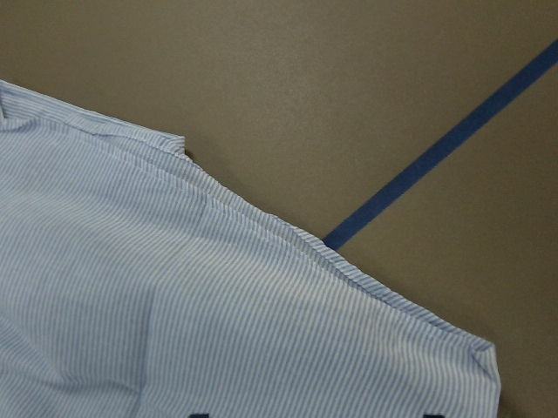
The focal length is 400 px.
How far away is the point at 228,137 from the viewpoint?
250 millimetres

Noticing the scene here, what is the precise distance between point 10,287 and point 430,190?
0.243 meters

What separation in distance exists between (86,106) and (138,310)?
0.500 feet

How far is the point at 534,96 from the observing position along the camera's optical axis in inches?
8.61

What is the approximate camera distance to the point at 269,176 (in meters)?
0.238

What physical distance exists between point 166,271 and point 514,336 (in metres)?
0.177

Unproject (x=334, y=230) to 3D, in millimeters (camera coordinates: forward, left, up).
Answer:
(223, -30, -13)

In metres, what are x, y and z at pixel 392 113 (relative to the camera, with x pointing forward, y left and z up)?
(0.232, -0.065, 0.054)

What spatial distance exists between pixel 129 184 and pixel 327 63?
0.142 meters

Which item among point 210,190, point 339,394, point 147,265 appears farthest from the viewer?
point 210,190

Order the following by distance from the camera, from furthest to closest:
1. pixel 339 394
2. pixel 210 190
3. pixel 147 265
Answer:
pixel 210 190 > pixel 147 265 > pixel 339 394

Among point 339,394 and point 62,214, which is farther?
point 62,214

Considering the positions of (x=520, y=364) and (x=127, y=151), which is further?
(x=127, y=151)

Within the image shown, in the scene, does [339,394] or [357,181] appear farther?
[357,181]

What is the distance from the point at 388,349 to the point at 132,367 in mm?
132

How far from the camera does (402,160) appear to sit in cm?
22.5

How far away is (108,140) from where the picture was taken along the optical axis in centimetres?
25.5

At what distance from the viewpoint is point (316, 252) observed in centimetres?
21.8

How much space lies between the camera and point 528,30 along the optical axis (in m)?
0.228

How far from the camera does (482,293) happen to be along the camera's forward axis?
0.201m

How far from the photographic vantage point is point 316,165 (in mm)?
234

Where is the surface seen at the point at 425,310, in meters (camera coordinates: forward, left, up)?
(0.201, -0.072, -0.051)

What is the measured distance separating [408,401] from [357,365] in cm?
2.9
